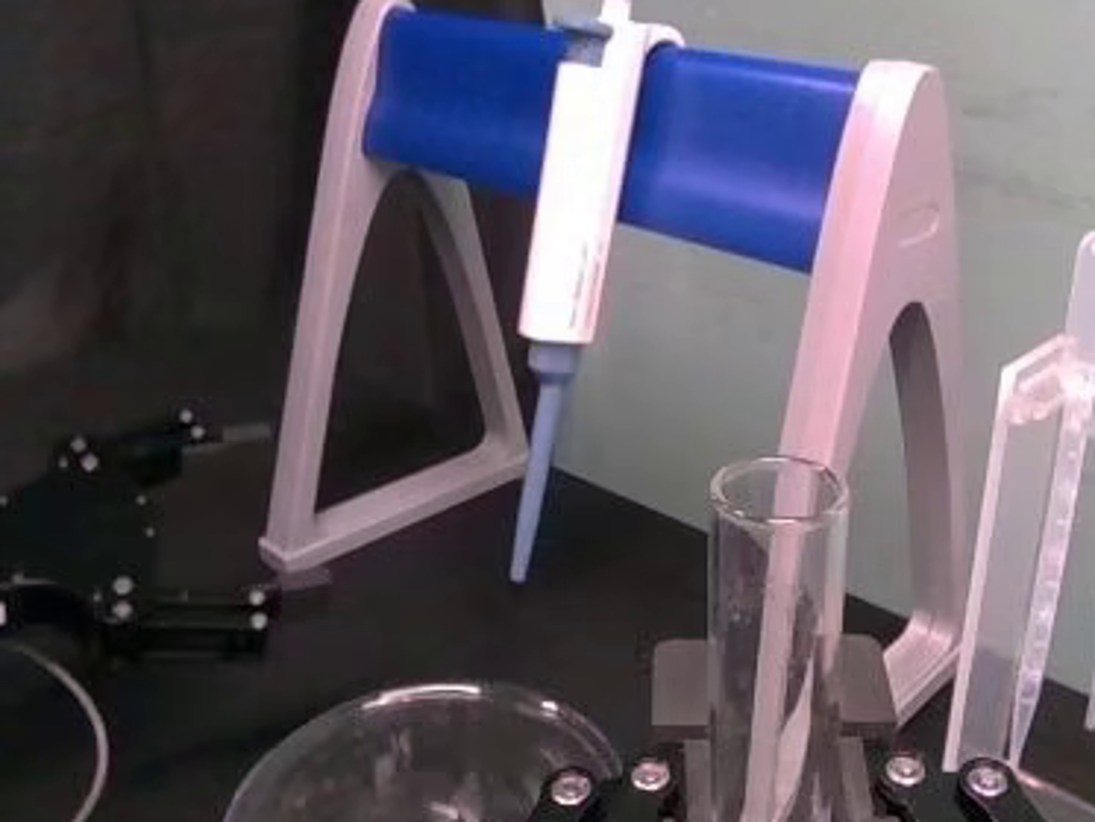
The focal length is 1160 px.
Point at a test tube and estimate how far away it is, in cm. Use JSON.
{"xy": [755, 691], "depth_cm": 13.8}
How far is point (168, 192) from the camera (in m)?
0.840
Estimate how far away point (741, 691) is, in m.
0.139
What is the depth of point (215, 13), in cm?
81.9
